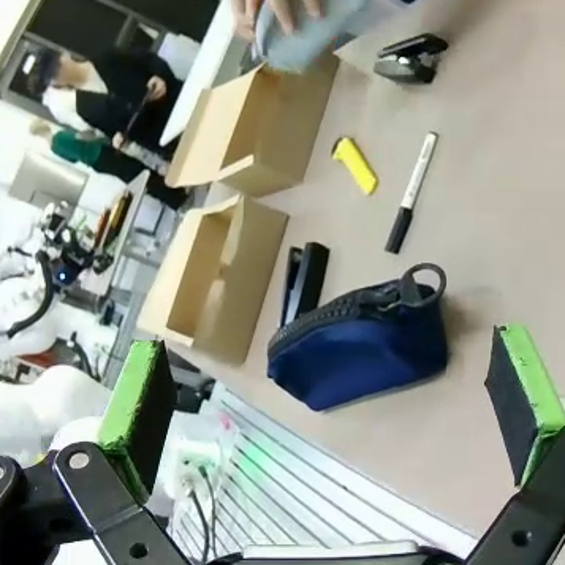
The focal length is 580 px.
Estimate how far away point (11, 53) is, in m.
5.194
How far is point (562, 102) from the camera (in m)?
0.450
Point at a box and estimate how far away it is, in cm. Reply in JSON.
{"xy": [239, 128], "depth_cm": 106.5}
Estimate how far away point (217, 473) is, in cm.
104.8
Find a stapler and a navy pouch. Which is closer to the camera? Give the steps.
Stapler: at (409, 60), depth: about 67.3 cm
Navy pouch: at (369, 342), depth: about 45.8 cm
Depths: 45.8 < 67.3
Closer: navy pouch
